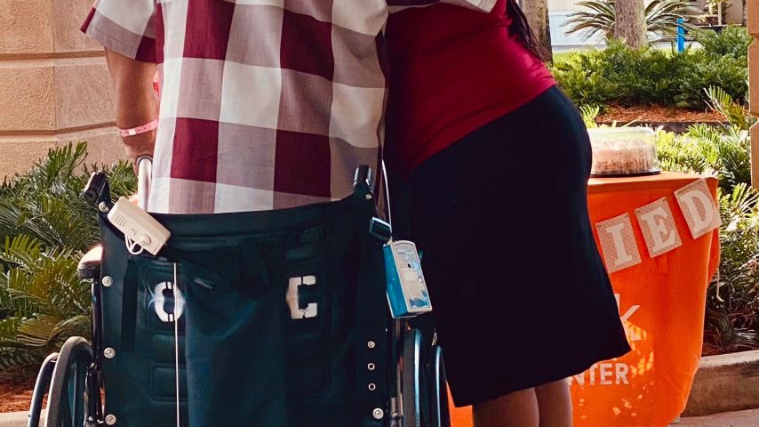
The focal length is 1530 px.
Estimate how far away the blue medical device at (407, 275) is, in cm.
297.5
